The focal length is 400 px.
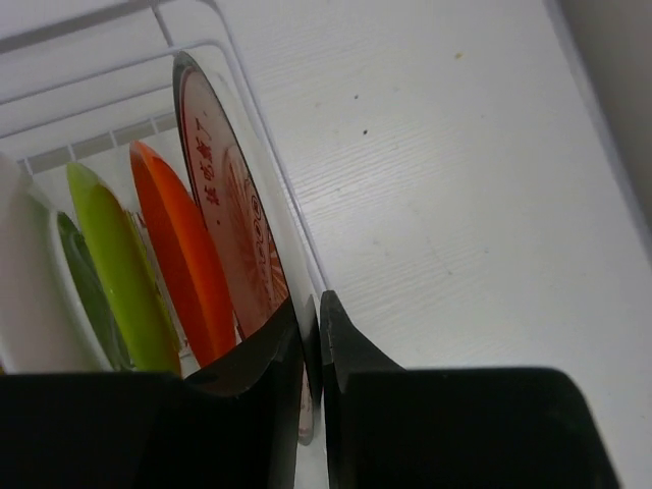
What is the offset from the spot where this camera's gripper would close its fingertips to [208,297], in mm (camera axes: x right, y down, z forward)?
(-49, 4, 32)

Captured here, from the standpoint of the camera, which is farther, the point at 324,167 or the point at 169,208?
the point at 324,167

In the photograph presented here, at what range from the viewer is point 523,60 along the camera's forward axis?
1.170 feet

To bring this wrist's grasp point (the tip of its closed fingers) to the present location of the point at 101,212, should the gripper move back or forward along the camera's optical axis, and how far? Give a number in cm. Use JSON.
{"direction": "forward", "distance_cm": 2.6}

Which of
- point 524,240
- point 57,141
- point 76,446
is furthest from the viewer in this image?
point 524,240

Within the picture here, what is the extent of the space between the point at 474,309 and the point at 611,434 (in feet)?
0.548

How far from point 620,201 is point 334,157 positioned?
0.265 metres

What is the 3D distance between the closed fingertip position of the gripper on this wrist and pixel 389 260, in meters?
0.188

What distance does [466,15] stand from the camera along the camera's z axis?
0.352 metres

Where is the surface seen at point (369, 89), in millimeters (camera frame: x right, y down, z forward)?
(35, -132, 336)

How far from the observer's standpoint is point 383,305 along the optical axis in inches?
12.83

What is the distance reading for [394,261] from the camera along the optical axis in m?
0.329

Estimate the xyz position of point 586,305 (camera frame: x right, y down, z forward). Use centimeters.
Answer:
(22.7, 5.1, 35.0)

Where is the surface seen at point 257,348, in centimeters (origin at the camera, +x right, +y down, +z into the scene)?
(-1.6, 2.3, 9.1)

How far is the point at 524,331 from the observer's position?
1.118 feet

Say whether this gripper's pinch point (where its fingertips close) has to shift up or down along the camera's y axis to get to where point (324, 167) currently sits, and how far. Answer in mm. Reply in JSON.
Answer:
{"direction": "up", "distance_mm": 84}

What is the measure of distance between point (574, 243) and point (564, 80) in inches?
5.84

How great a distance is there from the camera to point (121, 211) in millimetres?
187

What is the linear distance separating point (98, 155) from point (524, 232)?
1.152 ft

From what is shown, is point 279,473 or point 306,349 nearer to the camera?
point 279,473

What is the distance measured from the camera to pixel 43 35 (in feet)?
0.994

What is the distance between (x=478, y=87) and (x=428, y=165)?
86 millimetres

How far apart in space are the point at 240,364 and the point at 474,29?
377 mm

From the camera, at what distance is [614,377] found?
1.146 feet

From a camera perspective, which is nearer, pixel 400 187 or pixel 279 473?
pixel 279 473

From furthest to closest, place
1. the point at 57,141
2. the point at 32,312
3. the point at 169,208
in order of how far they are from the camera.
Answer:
the point at 57,141 → the point at 169,208 → the point at 32,312

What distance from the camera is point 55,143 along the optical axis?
0.299 m
